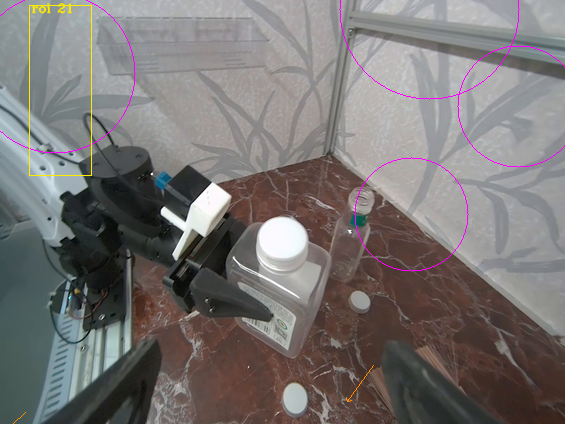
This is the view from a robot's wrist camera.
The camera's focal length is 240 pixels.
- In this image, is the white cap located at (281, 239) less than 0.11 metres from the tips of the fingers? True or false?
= True.
